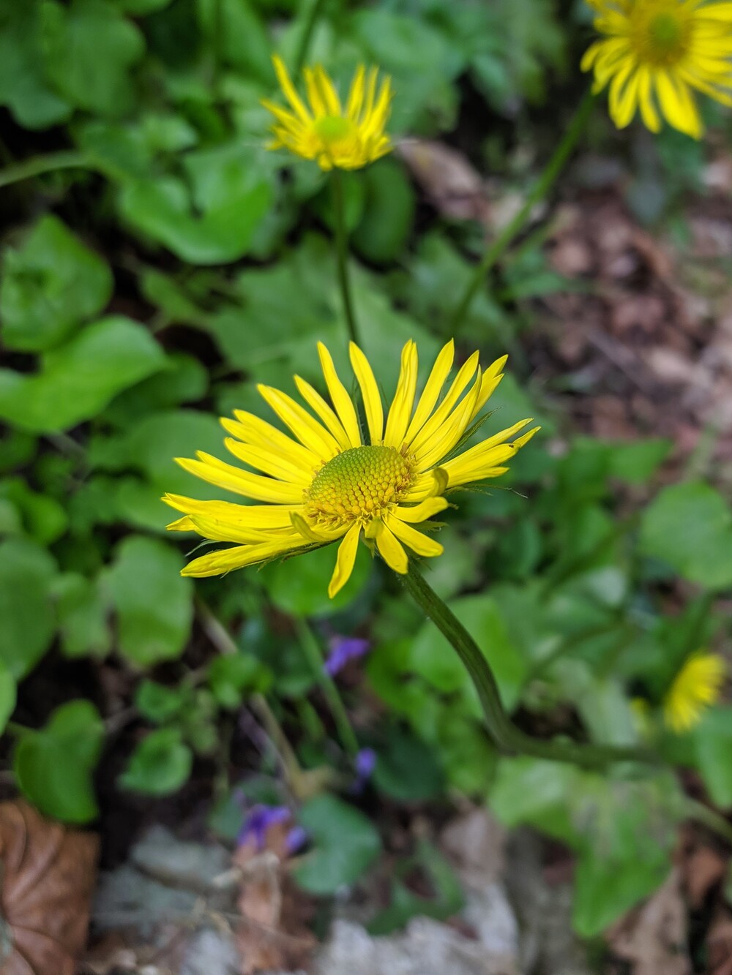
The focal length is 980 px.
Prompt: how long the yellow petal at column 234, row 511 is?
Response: The overall length of the yellow petal at column 234, row 511 works out to 0.018 m.

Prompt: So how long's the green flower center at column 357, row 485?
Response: Along its longest axis, the green flower center at column 357, row 485 measures 0.016 m.

